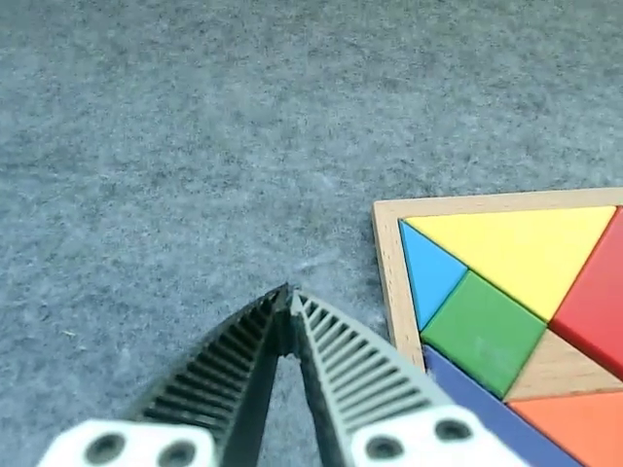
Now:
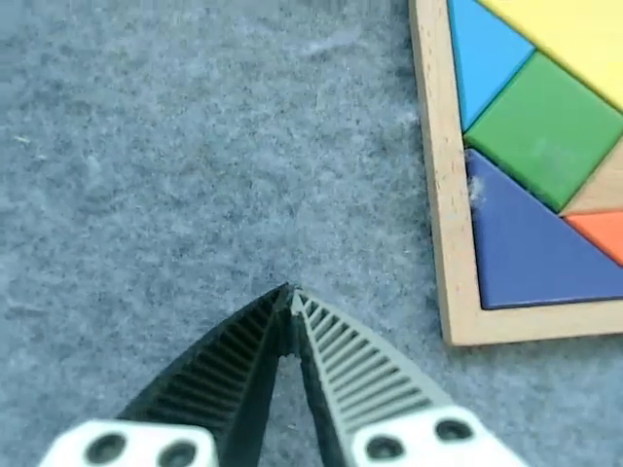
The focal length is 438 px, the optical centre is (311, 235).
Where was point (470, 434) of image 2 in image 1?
on the gripper
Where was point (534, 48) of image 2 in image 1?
[467, 268]
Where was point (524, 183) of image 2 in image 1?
[471, 375]
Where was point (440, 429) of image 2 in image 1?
on the gripper
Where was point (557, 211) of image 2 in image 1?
[500, 398]
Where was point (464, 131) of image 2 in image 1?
[420, 331]
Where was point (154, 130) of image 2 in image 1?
[176, 326]
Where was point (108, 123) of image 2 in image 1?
[140, 320]
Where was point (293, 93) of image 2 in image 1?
hidden
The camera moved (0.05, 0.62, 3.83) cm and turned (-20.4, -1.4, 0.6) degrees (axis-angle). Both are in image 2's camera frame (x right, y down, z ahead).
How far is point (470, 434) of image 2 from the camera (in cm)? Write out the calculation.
In image 1: it moves with the camera, so can't triangulate
Estimated depth ~ 7.2 cm
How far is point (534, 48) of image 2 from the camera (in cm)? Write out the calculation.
In image 1: (467, 268)
Lens distortion: small
With the camera's turn undone = (467, 268) rotated by (20.4, 1.4, -0.6) degrees = (485, 106)
Disparity in y = 106 - 48 = 58 px
Pixels from centre = 106 - 235 = -129 px
Depth = (focal length * move down - pixels from centre * move ahead) / disparity = (438 * 0.62 - (-129) * 3.83) / 58 = (271.56 - (-494.07)) / 58 = 765.63 / 58 = 13.2 cm
